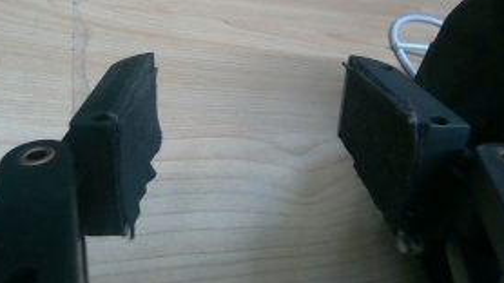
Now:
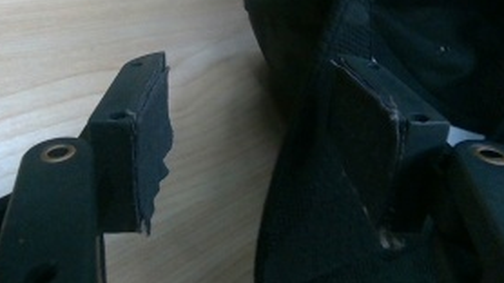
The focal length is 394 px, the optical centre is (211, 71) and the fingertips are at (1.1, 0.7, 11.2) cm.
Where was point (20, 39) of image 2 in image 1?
[178, 90]
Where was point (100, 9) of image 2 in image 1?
[247, 79]
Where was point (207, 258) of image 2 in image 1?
out of view
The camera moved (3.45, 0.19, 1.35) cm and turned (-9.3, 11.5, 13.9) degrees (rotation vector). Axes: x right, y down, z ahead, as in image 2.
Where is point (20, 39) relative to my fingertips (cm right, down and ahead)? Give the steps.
Match in image 1: (178, 90)
Lens distortion: small
Corrected for the turn = (178, 90) rotated by (9.3, -11.5, -13.9) degrees = (94, 43)
Parallax in x = 94 − 20 = 74 px
Pixels from centre = 94 − 211 = -117 px
Depth = (focal length × move right − pixels from centre × move ahead) ÷ parallax = (394 × 3.45 − (-117) × 1.35) ÷ 74 = (1359.3 − (-157.95)) ÷ 74 = 1517.25 ÷ 74 = 20.5 cm
Right of the camera = (x − centre x) × depth ÷ focal length = (20 − 211) × 20.5 ÷ 394 = -9.9 cm
Down from the camera = (y − centre y) × depth ÷ focal length = (39 − 71) × 20.5 ÷ 394 = -1.7 cm
From the fingertips = (right, down, depth) − fingertips = (-9.9, -1.7, 20.5) − (1.1, 0.7, 11.2) = (-11.0, -2.4, 9.3) cm
Would closing now pinch that exact spot? no
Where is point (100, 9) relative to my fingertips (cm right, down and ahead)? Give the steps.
Match in image 1: (247, 79)
Lens distortion: small
Corrected for the turn = (247, 79) rotated by (9.3, -11.5, -13.9) degrees = (161, 16)
Parallax in x = 161 − 100 = 61 px
Pixels from centre = 161 − 211 = -50 px
Depth = (focal length × move right − pixels from centre × move ahead) ÷ parallax = (394 × 3.45 − (-50) × 1.35) ÷ 61 = (1359.3 − (-67.5)) ÷ 61 = 1426.8 ÷ 61 = 23.4 cm
Right of the camera = (x − centre x) × depth ÷ focal length = (100 − 211) × 23.4 ÷ 394 = -6.6 cm
Down from the camera = (y − centre y) × depth ÷ focal length = (9 − 71) × 23.4 ÷ 394 = -3.7 cm
From the fingertips = (right, down, depth) − fingertips = (-6.6, -3.7, 23.4) − (1.1, 0.7, 11.2) = (-7.7, -4.4, 12.2) cm
Would closing now pinch that exact spot? no
